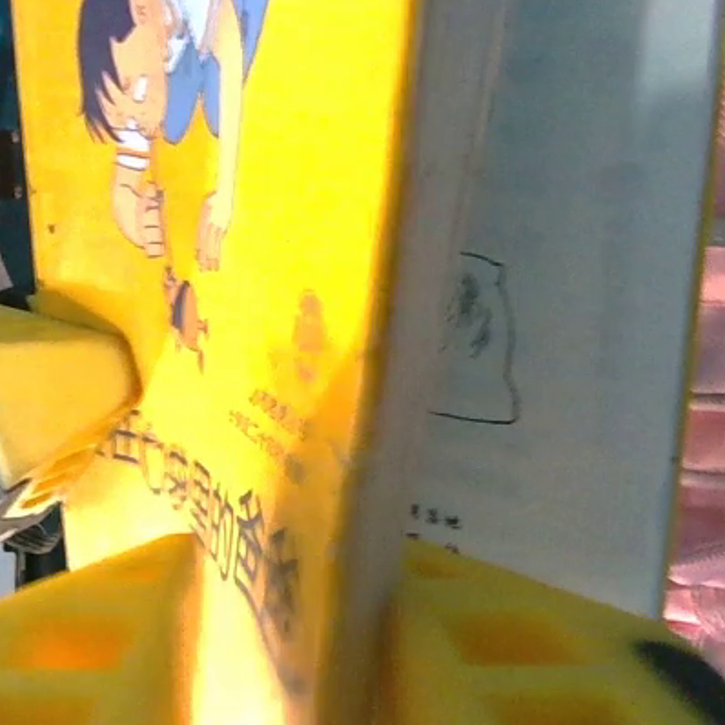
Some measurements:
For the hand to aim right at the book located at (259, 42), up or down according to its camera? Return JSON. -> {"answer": "up"}
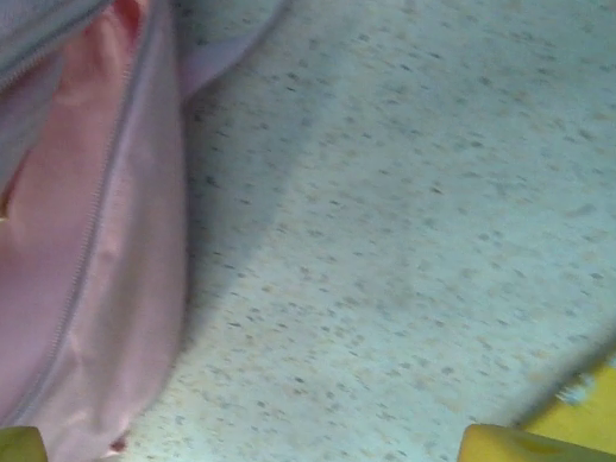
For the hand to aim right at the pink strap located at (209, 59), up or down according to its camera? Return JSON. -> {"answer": "up"}
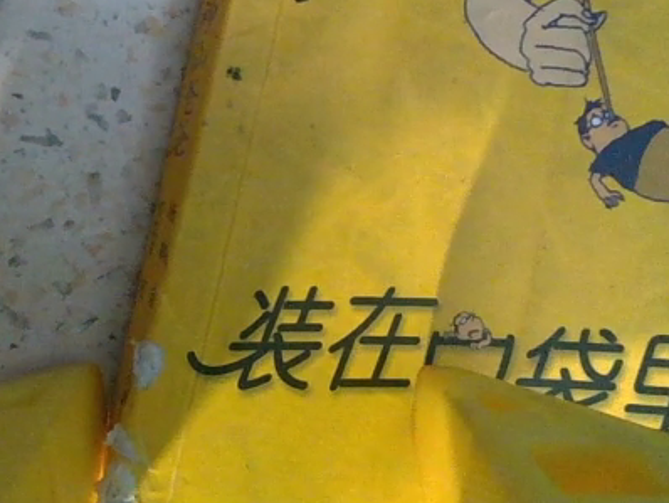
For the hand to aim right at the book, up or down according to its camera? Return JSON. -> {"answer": "up"}
